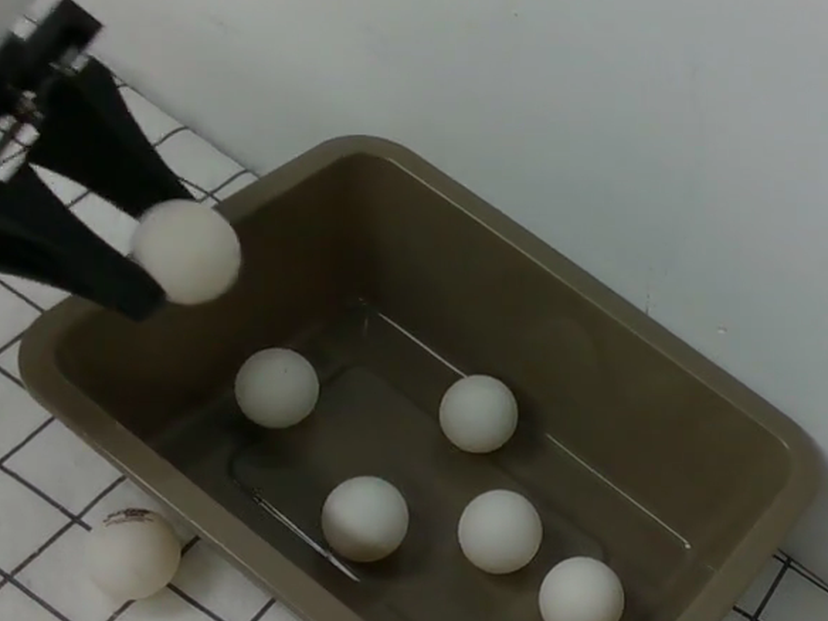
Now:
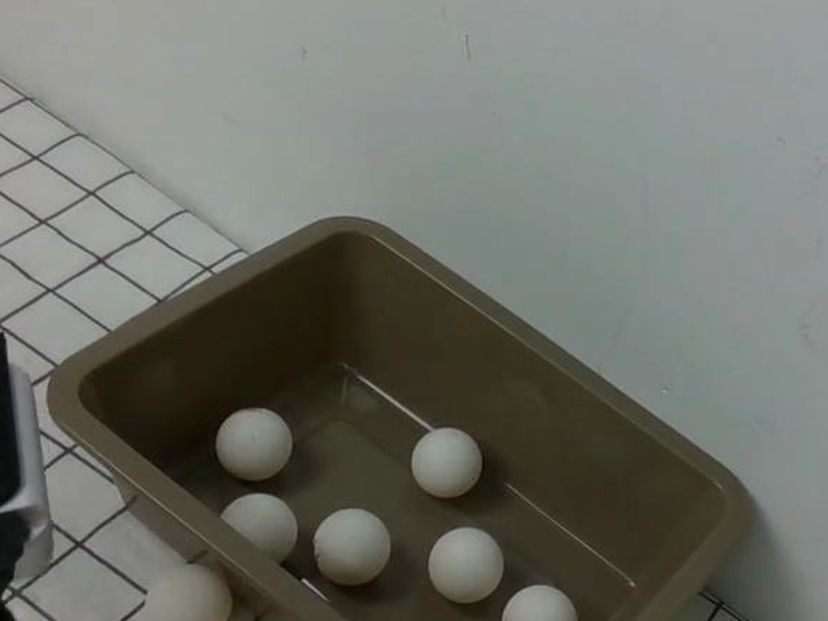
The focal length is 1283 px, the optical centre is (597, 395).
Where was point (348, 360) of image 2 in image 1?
[367, 296]
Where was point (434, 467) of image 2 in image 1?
[465, 419]
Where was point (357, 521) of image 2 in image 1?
[371, 491]
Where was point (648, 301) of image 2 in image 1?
[705, 230]
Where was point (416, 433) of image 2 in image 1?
[445, 379]
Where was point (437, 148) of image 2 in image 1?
[458, 55]
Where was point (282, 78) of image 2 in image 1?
out of view
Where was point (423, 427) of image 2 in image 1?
[453, 372]
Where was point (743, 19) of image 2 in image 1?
out of view
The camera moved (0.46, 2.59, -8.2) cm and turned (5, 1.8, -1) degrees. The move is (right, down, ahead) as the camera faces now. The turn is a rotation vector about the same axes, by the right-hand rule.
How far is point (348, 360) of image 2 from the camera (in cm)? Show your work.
Match in image 1: (367, 296)
Lens distortion: small
With the camera's turn undone = (367, 296) rotated by (-5, -1.8, 1) degrees = (327, 404)
Disparity in y = 404 - 360 = 44 px
Pixels from centre = 404 - 395 = 9 px
Depth = (focal length × move down - pixels from centre × move ahead) / disparity = (1283 × 2.59 - 9 × (-8.2)) / 44 = (3322.97 - (-73.8)) / 44 = 3396.77 / 44 = 77.2 cm
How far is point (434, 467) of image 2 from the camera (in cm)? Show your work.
Match in image 1: (465, 419)
Lens distortion: small
With the camera's turn undone = (465, 419) rotated by (-5, -1.8, 1) degrees = (422, 529)
Disparity in y = 529 - 467 = 62 px
Pixels from centre = 529 - 395 = 134 px
Depth = (focal length × move down - pixels from centre × move ahead) / disparity = (1283 × 2.59 - 134 × (-8.2)) / 62 = (3322.97 - (-1098.8)) / 62 = 4421.77 / 62 = 71.3 cm
